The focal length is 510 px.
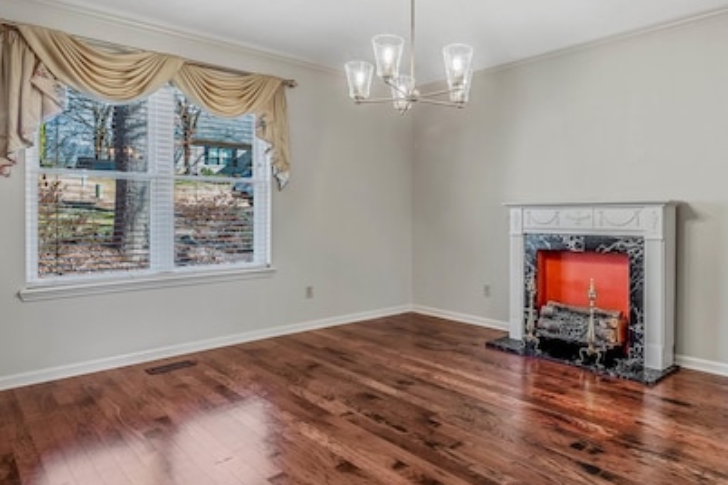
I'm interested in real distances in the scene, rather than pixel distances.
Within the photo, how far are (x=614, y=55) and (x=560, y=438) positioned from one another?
10.3ft

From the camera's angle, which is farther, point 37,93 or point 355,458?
point 37,93

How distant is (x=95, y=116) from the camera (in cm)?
425

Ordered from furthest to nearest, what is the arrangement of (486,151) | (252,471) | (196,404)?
(486,151) > (196,404) > (252,471)

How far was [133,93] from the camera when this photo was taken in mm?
4173

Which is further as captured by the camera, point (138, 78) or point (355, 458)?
point (138, 78)

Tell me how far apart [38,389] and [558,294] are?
392cm

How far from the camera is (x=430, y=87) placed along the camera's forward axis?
18.6 ft

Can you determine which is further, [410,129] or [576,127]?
[410,129]

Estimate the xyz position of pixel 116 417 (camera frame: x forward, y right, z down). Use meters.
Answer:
(3.26, -1.40, 1.02)

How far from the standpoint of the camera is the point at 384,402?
322 centimetres

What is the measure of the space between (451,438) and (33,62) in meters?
3.71

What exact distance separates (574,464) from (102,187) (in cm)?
388

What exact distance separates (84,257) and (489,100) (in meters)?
3.81

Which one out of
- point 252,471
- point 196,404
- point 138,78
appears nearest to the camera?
point 252,471

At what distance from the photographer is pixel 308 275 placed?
526 centimetres

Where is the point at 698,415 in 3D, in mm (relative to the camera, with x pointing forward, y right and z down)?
(2719, 1959, 1015)

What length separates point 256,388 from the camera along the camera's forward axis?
11.9 ft

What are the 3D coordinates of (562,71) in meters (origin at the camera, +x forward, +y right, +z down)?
(4.36, 1.82, -1.56)

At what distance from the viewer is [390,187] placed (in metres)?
5.81

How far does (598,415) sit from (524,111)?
298 centimetres

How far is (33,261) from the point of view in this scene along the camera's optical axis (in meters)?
4.01

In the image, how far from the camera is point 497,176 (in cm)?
501
